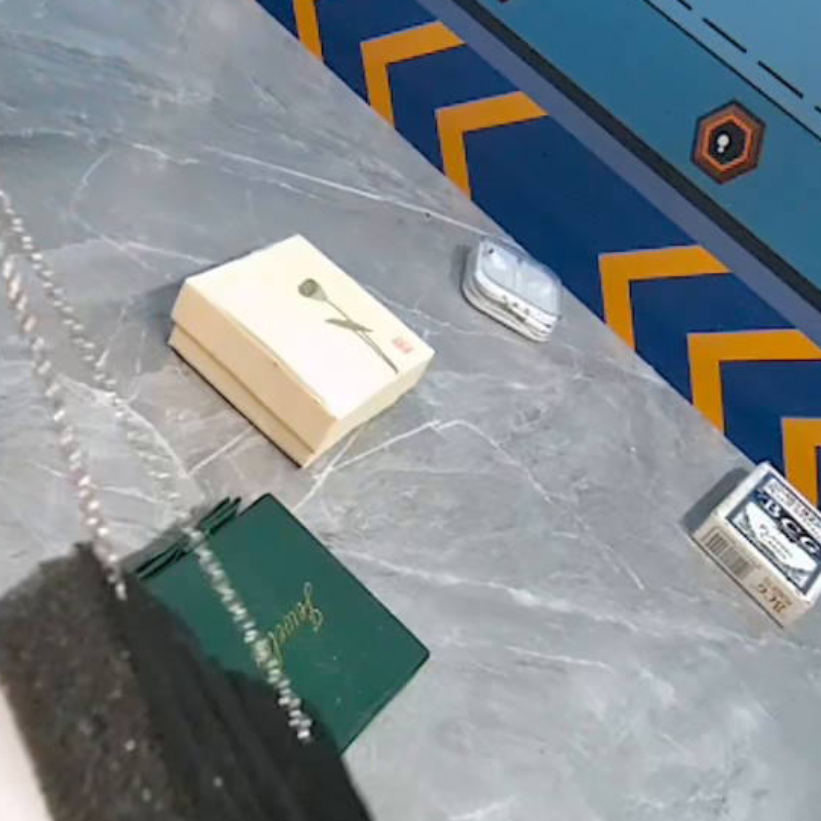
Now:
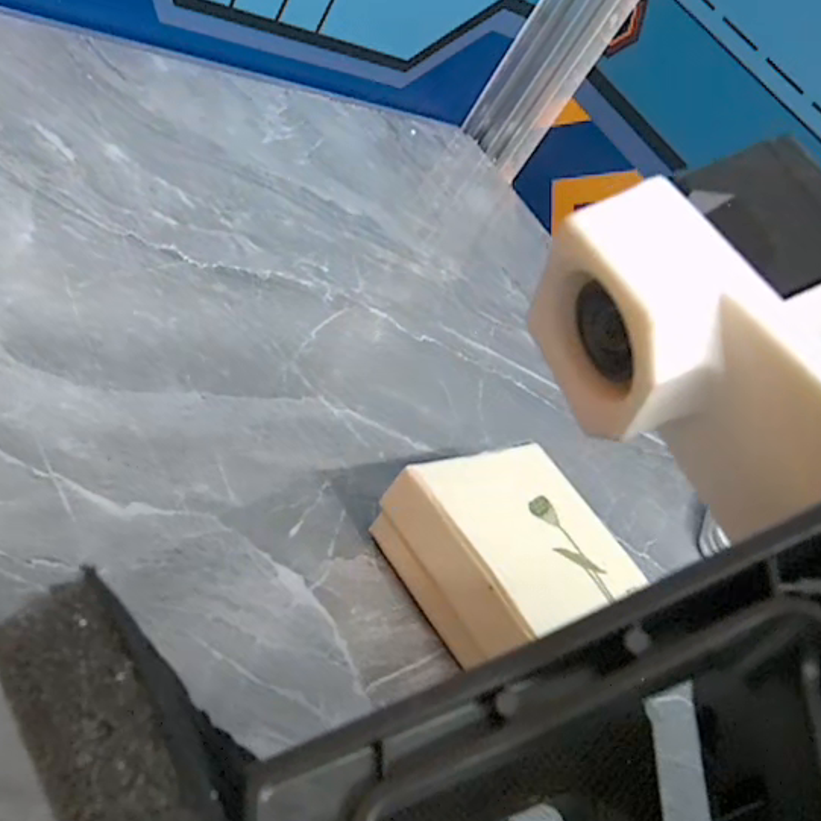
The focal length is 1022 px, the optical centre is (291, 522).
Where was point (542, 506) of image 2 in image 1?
[310, 286]
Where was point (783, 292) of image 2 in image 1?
moved
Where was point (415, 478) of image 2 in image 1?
[195, 288]
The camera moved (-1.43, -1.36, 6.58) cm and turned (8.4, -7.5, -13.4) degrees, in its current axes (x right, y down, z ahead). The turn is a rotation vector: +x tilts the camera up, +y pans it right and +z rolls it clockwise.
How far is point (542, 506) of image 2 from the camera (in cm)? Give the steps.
Same point in image 1: (310, 286)
Lens distortion: small, but non-square pixels can throw off triangulation
Estimated depth ≈ 40.3 cm
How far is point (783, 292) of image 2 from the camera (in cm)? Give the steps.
Same point in image 1: it moved, so can't triangulate
Estimated depth ≈ 16.6 cm
